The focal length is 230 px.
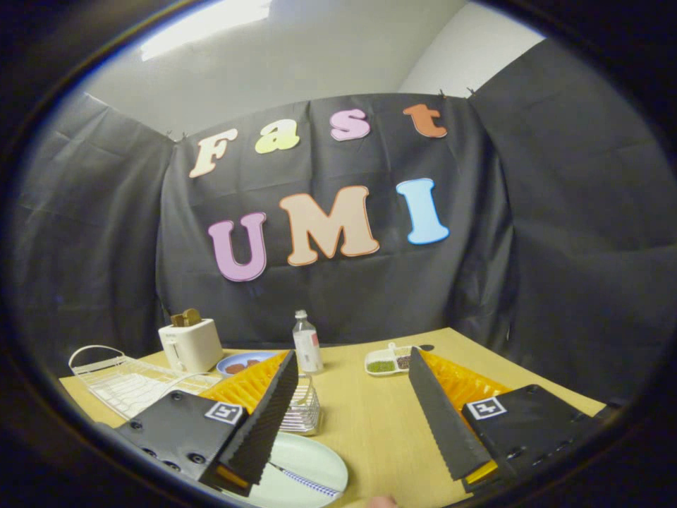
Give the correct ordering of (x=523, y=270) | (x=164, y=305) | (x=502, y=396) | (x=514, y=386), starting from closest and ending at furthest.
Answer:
(x=502, y=396) → (x=514, y=386) → (x=523, y=270) → (x=164, y=305)

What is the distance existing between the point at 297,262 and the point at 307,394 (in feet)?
2.20

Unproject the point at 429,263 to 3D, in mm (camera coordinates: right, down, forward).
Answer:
(350, 40, 838)

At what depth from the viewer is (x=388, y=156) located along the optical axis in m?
0.93

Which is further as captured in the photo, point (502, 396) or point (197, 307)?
point (197, 307)

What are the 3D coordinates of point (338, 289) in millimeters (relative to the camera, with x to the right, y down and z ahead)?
(0, 160, 899)

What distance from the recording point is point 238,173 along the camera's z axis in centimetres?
99.7

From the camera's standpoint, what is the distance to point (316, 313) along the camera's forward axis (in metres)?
0.91

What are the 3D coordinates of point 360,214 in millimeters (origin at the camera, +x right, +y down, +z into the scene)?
(87, -180, 908)

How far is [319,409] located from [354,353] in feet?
0.98

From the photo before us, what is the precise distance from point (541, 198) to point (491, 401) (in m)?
0.97

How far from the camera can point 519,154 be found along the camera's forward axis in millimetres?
684

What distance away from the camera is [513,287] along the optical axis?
0.76 meters

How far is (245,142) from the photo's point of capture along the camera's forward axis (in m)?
1.01

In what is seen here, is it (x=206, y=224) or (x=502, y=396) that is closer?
(x=502, y=396)

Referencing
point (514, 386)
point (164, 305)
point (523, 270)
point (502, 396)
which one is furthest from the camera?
point (164, 305)

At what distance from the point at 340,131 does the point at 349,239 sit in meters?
0.62

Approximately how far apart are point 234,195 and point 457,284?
1069mm

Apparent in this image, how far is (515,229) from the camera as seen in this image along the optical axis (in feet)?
2.57

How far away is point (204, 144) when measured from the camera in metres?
1.04

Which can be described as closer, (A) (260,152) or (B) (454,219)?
(B) (454,219)

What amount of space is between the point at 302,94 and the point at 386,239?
1178 millimetres

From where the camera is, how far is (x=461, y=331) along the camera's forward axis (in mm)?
769
